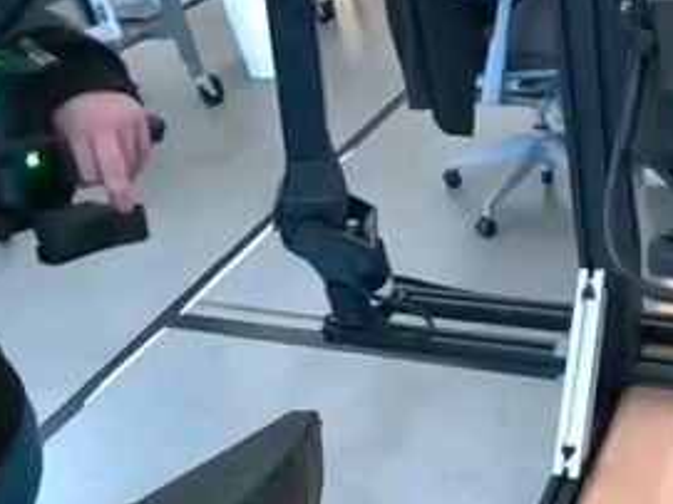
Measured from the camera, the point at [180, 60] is four hundred eighty-two centimetres away.
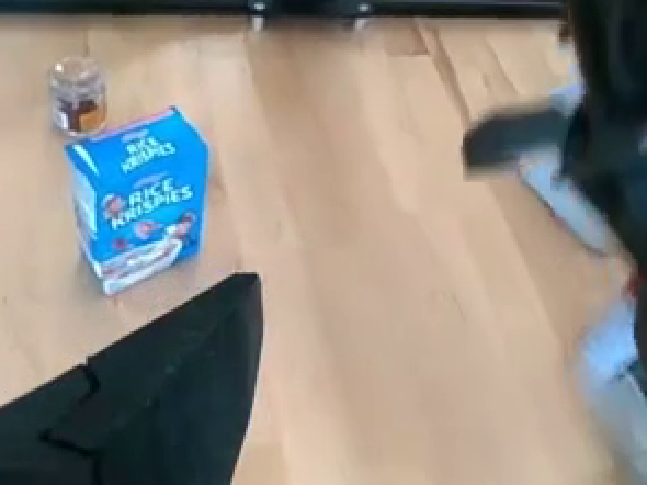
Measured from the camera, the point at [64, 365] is forty-eight centimetres away.
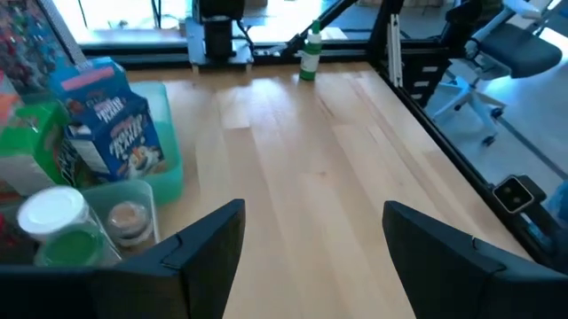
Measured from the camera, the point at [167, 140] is thirty-nine centimetres away.
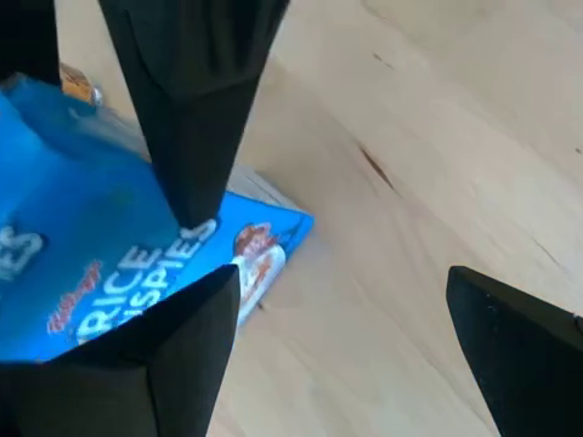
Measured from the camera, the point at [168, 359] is seven centimetres away.
